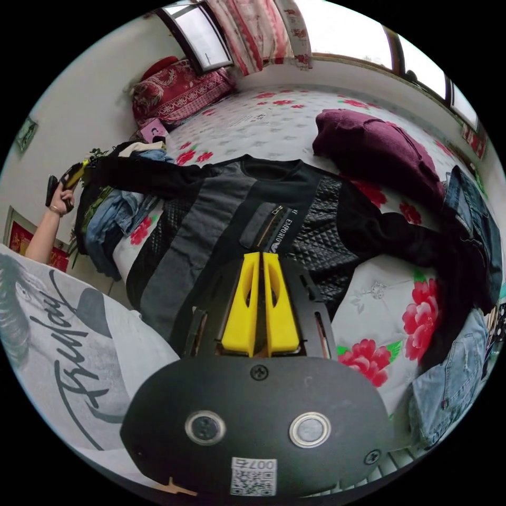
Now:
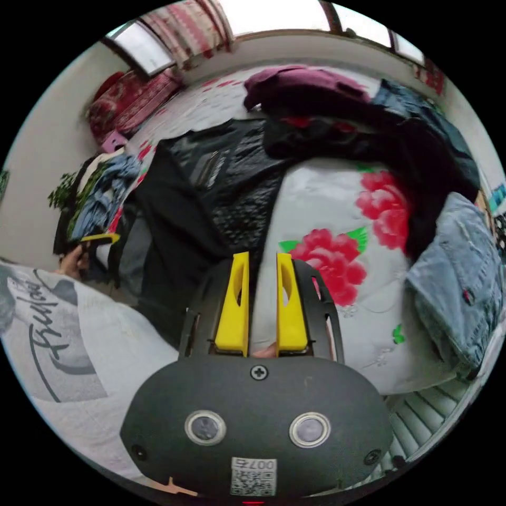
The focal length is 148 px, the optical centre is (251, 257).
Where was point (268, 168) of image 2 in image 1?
[341, 261]
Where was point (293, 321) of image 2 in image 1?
moved
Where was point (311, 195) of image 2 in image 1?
[370, 302]
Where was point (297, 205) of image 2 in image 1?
[356, 311]
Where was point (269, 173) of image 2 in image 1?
[340, 268]
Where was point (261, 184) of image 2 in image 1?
[330, 279]
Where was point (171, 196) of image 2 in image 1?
[218, 246]
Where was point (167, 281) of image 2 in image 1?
hidden
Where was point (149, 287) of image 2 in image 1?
[177, 345]
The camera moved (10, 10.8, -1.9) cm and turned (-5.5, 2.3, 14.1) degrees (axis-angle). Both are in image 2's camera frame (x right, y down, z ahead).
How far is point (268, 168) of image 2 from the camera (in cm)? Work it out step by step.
Same point in image 1: (341, 261)
Lens distortion: too large to triangulate
Depth ≈ 23.2 cm
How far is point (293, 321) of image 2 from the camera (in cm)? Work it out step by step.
Same point in image 1: it moved, so can't triangulate
Depth ≈ 6.7 cm
